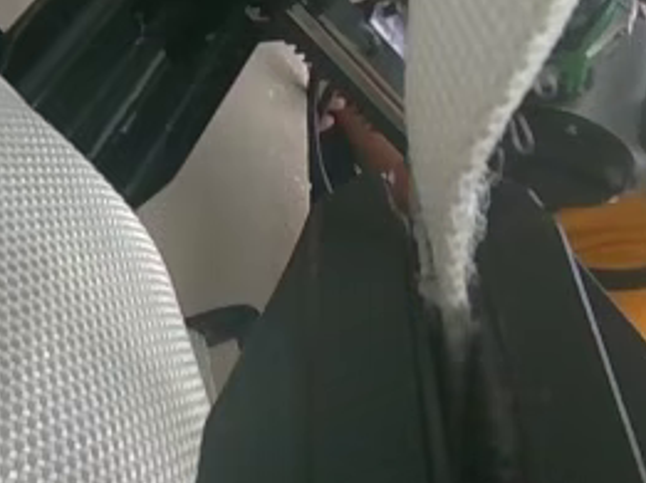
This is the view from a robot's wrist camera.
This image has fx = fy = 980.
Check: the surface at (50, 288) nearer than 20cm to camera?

Yep

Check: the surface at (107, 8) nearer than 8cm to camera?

Nope

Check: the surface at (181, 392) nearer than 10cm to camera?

Nope

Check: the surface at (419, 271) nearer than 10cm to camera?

Yep

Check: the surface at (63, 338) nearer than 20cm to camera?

Yep

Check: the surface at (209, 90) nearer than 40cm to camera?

Yep

